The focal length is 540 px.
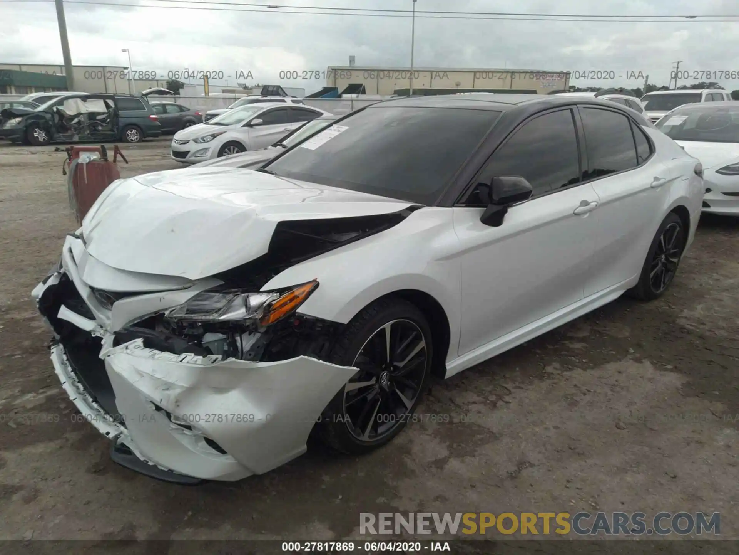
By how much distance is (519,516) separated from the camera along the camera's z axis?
2244mm

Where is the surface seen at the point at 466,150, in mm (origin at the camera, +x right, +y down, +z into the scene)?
(525, -685, 2904)

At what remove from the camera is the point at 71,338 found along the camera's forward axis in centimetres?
270

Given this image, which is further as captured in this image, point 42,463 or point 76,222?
point 76,222

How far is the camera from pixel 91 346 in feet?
8.66

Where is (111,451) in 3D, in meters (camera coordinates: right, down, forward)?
(-1.05, 0.70, 2.18)

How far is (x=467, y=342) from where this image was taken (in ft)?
9.32

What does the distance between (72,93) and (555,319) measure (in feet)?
63.3

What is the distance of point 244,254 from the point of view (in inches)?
85.4

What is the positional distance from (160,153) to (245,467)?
15805 mm

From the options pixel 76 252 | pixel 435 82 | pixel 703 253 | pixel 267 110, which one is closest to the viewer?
pixel 76 252

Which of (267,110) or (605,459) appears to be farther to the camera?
(267,110)

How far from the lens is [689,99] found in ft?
45.0

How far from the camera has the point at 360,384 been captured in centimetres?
240

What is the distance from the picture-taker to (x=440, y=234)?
260 centimetres

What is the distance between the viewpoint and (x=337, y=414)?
2.29 meters

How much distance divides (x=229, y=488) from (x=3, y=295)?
3.27 metres

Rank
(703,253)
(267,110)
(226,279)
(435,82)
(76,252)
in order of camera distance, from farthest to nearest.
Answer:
(435,82)
(267,110)
(703,253)
(76,252)
(226,279)

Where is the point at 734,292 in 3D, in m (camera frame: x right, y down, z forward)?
(3.23, 0.13, 4.75)

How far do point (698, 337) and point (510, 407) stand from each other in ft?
6.05

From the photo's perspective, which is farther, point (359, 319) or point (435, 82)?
point (435, 82)

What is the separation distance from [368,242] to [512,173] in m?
1.08

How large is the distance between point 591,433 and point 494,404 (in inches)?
20.4
